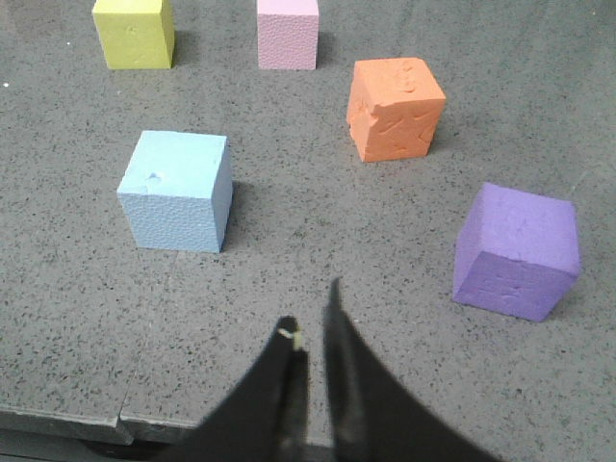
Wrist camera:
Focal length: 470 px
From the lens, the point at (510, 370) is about 29.7cm away.
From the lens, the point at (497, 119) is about 46.2cm away.
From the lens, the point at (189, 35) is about 53.5cm away.
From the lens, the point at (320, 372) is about 29.1cm away.
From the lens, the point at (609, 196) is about 39.9cm away.
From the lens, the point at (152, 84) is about 47.3cm away.
